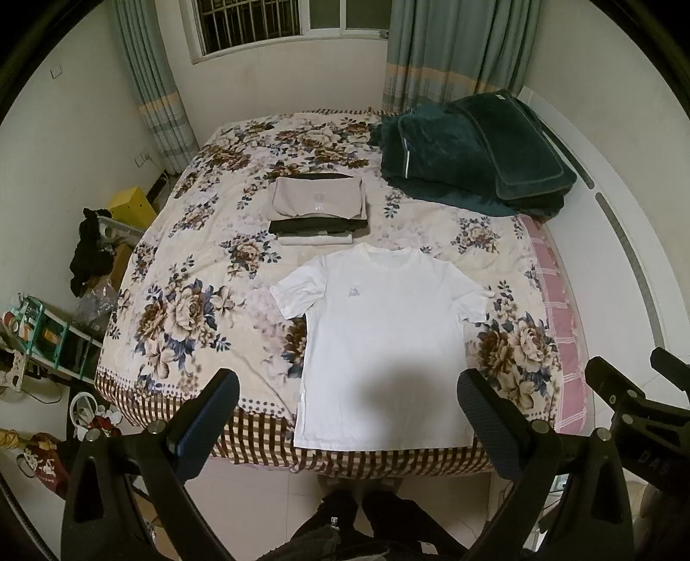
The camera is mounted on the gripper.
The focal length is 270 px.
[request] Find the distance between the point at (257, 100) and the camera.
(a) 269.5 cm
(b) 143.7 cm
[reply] b
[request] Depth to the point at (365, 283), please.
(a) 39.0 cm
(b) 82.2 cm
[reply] b
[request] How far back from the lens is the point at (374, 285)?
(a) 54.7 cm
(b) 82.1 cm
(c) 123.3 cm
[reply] b
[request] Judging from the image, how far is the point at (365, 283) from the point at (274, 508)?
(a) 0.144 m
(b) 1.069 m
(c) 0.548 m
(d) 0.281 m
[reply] b
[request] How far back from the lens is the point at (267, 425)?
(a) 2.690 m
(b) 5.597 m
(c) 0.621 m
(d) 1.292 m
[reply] c
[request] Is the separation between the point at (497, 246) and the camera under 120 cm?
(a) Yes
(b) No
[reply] a
